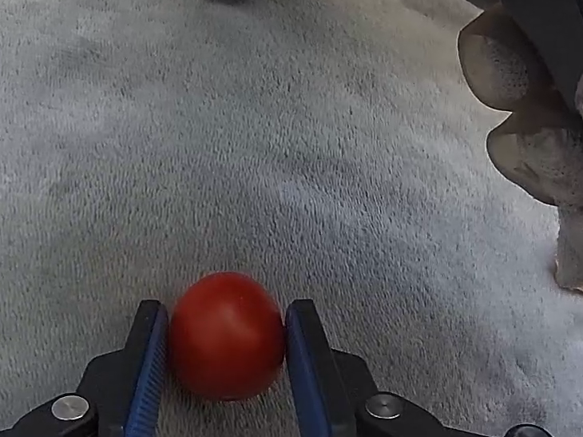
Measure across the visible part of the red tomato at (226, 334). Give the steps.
Actual span ≈ 3.0 cm
Edge pixels: (226, 272), (226, 399)
Span in pixels = 399 - 272 = 127 px
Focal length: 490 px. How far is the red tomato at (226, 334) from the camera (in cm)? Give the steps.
Depth = focal length × actual span / span in pixels = 490 × 3.0 / 127 = 11.6 cm
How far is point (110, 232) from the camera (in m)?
0.132
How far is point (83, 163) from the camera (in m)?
0.138
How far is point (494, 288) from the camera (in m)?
0.174
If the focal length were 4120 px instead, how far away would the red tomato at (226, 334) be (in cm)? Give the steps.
Depth = focal length × actual span / span in pixels = 4120 × 3.0 / 127 = 97.3 cm
